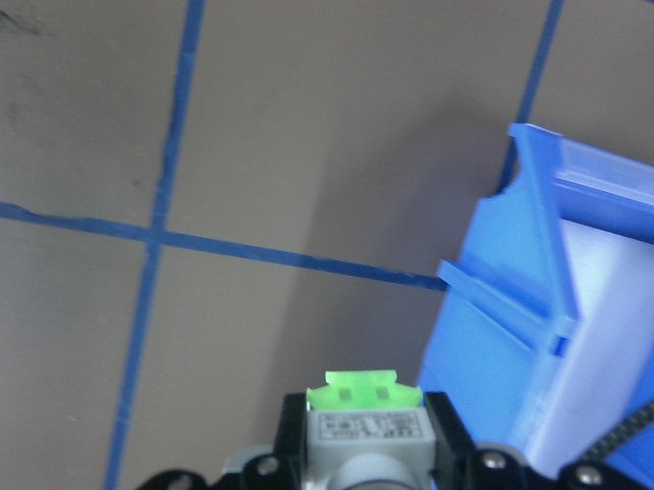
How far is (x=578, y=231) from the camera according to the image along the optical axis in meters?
0.348

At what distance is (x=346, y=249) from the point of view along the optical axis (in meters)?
0.341

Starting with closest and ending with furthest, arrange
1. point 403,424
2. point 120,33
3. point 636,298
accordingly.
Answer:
point 403,424 < point 120,33 < point 636,298

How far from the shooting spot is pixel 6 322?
0.309 metres

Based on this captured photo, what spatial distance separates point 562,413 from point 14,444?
41.2 centimetres

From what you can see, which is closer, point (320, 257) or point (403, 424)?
point (403, 424)

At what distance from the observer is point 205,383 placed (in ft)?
1.135

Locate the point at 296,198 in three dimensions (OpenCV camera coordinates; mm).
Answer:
(-24, -32, 326)

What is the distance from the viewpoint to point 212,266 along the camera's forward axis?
1.070 feet

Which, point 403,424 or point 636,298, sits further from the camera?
point 636,298

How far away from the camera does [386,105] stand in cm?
32.2

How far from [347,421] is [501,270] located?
0.190m

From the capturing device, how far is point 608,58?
1.128 feet

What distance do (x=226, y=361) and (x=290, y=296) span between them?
0.067 m

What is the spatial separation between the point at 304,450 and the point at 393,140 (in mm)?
243

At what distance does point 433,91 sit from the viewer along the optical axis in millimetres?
326

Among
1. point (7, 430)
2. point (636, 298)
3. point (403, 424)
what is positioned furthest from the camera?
point (636, 298)

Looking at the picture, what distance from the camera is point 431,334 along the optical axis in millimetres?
371

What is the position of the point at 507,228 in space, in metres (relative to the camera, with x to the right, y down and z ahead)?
(0.112, -0.010, 0.302)

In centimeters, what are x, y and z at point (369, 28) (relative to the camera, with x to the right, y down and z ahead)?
(2.5, -14.1, 30.8)

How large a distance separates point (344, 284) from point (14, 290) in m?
0.219

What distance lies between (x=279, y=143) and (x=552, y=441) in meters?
0.320

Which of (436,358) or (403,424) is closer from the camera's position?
(403,424)
